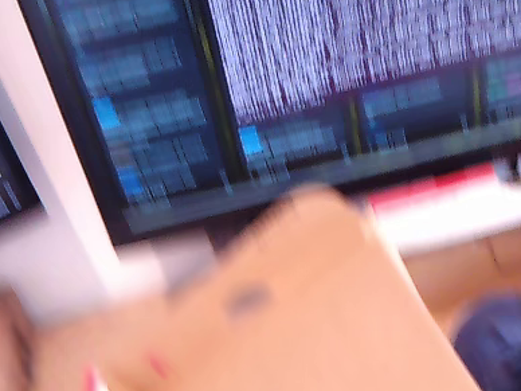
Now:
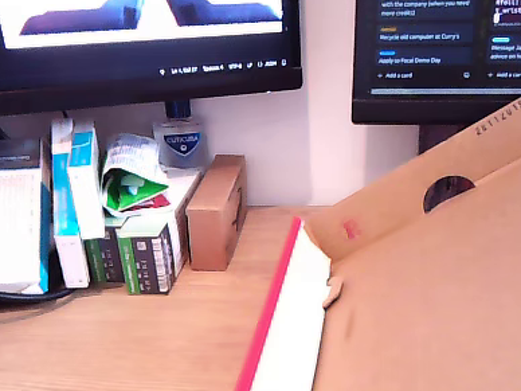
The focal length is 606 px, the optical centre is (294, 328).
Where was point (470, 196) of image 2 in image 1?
[273, 321]
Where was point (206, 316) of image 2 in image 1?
out of view
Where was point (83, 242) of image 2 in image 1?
out of view
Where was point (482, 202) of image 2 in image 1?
[287, 335]
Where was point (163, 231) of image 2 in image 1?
out of view
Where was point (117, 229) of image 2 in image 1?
out of view
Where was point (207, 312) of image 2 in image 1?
out of view
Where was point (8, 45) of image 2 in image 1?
out of view
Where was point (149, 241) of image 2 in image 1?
out of view
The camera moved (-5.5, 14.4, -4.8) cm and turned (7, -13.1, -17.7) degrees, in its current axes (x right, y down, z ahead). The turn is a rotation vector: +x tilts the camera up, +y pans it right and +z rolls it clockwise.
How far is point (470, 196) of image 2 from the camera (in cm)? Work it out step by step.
Match in image 1: (273, 321)
Lens distortion: small
Without the rotation = (273, 321) rotated by (-7, 13.1, 17.7) degrees = (403, 410)
Parallax in y = 410 - 196 = 214 px
Pixels from centre = 410 - 328 = 82 px
Depth = (focal length · move down - pixels from centre · move ahead) / parallax = (606 · 14.4 - 82 · (-4.8)) / 214 = (8726.4 - (-393.6)) / 214 = 9120 / 214 = 42.6 cm
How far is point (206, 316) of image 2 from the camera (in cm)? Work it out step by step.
Match in image 1: out of view, so can't triangulate
Estimated depth ≈ 43.7 cm
